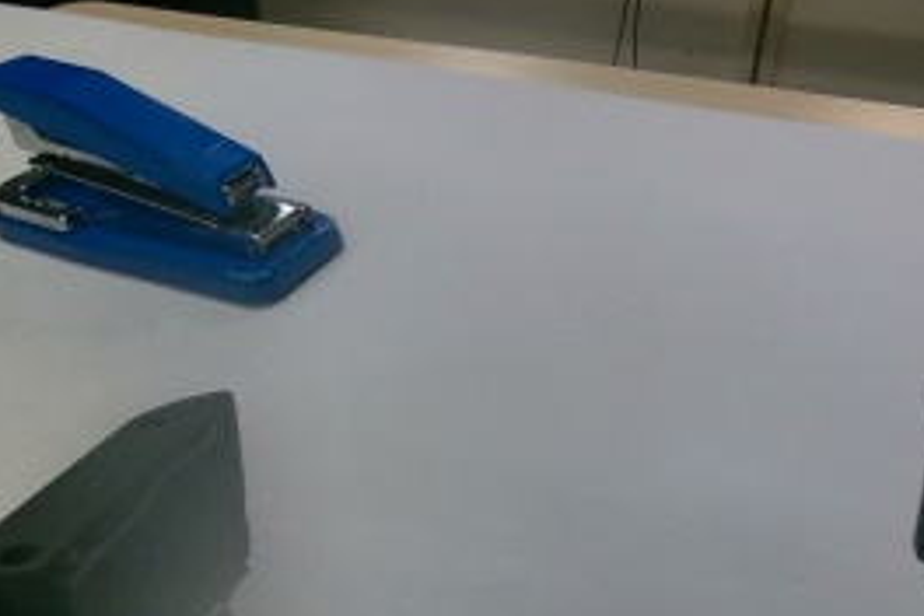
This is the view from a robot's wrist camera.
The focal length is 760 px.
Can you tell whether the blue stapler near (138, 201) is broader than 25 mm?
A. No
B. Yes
B
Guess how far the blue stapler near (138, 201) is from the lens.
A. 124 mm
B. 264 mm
B
